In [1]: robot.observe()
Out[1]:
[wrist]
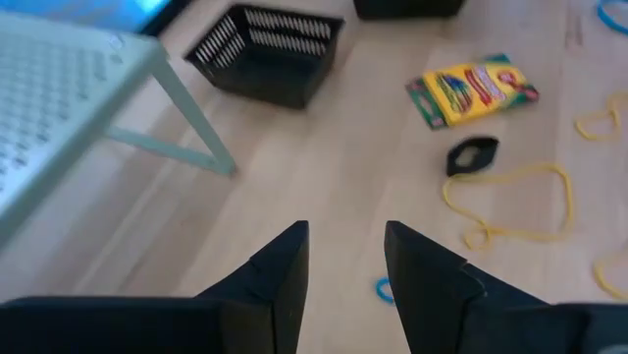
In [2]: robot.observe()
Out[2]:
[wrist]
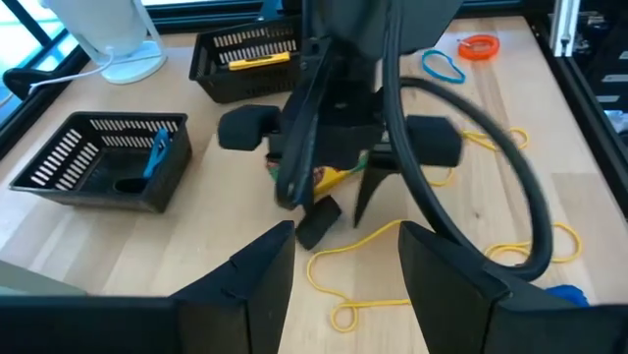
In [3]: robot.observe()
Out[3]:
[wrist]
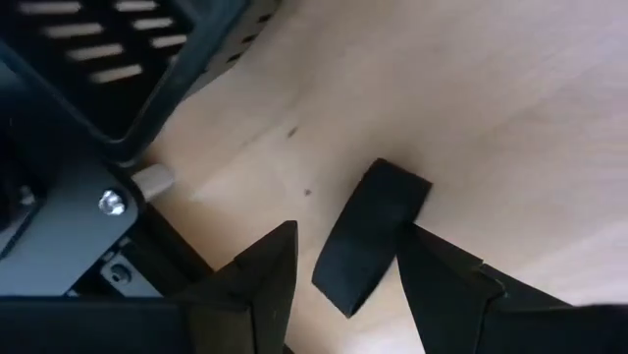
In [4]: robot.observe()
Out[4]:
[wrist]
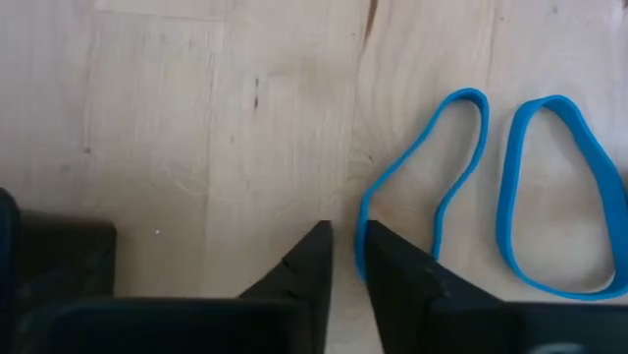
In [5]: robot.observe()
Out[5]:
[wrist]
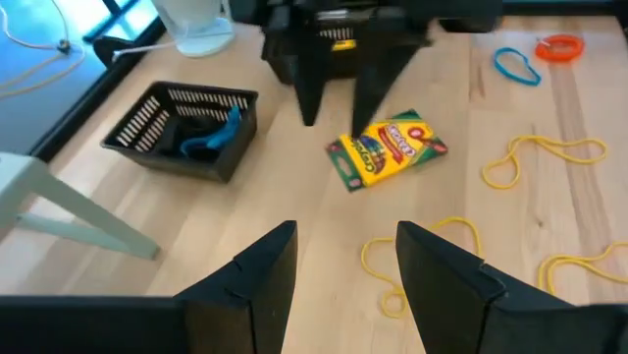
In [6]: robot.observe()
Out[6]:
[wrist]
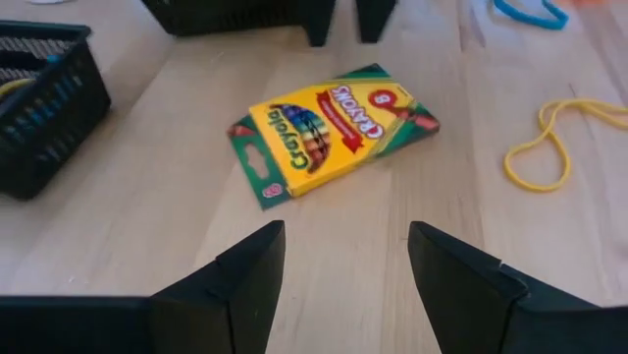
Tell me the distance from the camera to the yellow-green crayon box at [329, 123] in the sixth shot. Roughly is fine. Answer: 19 cm.
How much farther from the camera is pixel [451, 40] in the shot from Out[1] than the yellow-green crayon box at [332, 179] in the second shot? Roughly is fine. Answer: 6 cm.
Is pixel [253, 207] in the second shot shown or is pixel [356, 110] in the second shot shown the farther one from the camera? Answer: Pixel [253, 207] in the second shot shown.
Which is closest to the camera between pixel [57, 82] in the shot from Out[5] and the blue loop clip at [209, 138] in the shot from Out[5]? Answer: The blue loop clip at [209, 138] in the shot from Out[5].
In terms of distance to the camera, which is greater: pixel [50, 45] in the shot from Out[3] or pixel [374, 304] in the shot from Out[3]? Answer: Pixel [374, 304] in the shot from Out[3].
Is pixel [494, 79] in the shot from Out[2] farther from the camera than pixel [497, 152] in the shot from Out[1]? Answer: Yes.
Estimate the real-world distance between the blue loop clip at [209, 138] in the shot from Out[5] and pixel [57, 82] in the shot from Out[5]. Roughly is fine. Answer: 248 cm.
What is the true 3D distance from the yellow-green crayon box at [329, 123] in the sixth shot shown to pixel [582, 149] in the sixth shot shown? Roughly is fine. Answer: 15 cm.
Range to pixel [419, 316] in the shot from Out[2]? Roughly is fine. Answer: 9 cm.
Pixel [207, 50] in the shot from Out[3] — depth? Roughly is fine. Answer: 7 cm.
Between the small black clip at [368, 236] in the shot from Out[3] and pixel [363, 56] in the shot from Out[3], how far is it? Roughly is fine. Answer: 6 cm.
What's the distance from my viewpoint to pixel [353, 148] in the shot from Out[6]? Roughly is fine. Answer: 18 cm.
